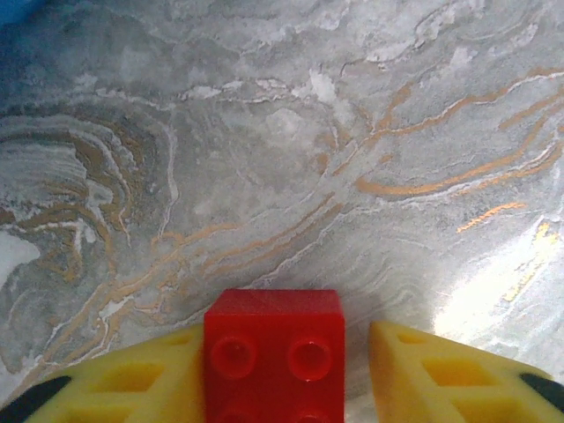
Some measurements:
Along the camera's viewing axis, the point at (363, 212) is 0.092 m out.
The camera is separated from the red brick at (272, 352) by 0.075 m.
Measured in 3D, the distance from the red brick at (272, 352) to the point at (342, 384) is 0.017 m.
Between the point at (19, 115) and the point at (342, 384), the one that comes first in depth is the point at (342, 384).
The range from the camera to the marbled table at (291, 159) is 0.093 m.
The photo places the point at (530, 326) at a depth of 0.091 m.
